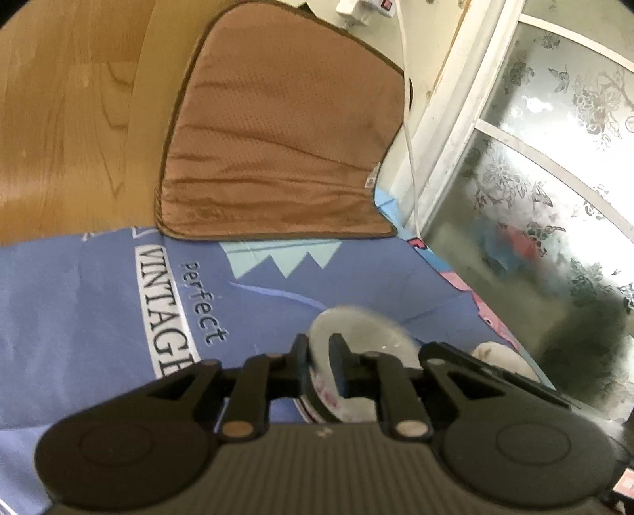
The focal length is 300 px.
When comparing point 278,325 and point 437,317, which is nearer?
point 278,325

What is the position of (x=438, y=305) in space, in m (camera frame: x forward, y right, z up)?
(0.329, 0.134, -0.039)

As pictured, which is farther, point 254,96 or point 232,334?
point 254,96

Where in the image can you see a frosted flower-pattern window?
[553,182]

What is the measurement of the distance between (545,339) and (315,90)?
57.4 cm

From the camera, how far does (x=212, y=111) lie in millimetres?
301

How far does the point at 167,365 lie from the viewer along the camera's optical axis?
0.584 ft

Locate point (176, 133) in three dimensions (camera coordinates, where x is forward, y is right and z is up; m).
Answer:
(0.296, -0.180, 0.168)

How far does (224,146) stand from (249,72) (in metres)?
0.102

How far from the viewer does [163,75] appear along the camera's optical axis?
245 millimetres

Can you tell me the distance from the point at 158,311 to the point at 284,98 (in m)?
0.296

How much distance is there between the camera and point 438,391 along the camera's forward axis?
0.248ft

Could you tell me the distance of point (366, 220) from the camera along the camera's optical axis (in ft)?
1.569

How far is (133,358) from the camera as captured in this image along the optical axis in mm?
171

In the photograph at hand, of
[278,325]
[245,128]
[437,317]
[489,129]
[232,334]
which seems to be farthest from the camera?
[489,129]

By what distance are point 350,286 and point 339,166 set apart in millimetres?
238

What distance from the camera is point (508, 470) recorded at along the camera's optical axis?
0.038 meters

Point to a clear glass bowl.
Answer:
(365, 329)

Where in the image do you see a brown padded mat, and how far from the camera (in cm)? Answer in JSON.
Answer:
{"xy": [277, 139], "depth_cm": 37.1}

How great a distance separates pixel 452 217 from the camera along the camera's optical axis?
563 mm
